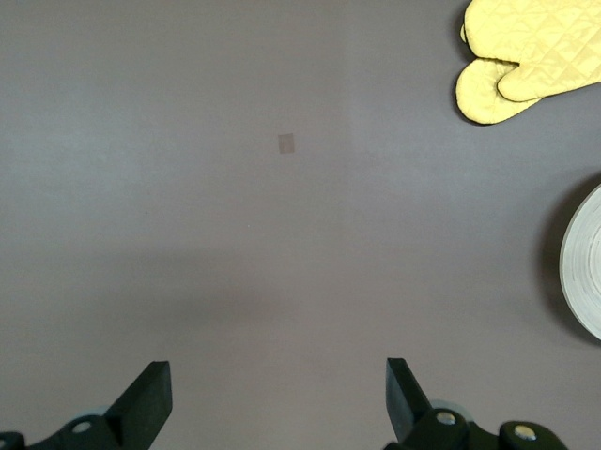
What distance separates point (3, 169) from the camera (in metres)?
0.583

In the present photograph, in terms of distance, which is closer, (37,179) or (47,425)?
(37,179)

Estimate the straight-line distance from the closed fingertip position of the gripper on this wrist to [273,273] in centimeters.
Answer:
42.5

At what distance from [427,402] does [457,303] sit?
51.8 cm

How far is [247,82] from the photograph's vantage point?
0.561 m

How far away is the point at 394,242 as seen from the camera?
578 millimetres

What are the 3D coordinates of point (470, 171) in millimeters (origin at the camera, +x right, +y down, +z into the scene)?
(261, -91, 565)

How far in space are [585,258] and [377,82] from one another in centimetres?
41.0

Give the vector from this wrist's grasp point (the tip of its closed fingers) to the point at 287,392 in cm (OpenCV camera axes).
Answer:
(-1.6, 21.1, 44.3)

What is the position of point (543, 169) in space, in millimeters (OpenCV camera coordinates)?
(373, -94, 561)

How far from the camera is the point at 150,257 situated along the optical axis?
1.939ft

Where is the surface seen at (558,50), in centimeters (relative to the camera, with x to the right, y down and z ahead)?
(37.0, -26.0, 52.4)

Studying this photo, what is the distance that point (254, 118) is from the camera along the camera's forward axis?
0.566 m

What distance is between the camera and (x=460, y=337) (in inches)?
23.24

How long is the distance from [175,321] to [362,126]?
43.7 centimetres

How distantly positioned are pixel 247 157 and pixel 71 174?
0.941 feet

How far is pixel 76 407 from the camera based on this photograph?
62.1 cm

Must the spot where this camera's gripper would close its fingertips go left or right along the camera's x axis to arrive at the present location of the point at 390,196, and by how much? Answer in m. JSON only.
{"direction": "right", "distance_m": 0.147}

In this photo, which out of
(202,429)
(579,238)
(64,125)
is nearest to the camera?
(579,238)

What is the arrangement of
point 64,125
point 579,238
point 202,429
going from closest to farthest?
1. point 579,238
2. point 64,125
3. point 202,429

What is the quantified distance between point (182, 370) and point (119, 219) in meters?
0.272

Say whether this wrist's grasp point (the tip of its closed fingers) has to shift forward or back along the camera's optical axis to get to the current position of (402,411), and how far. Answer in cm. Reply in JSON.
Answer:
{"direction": "back", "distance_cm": 4.1}

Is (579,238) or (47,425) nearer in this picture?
(579,238)

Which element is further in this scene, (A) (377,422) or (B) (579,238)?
(A) (377,422)

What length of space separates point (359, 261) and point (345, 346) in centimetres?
14.4

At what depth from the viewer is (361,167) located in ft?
1.866

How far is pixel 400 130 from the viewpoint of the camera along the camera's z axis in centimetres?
56.2
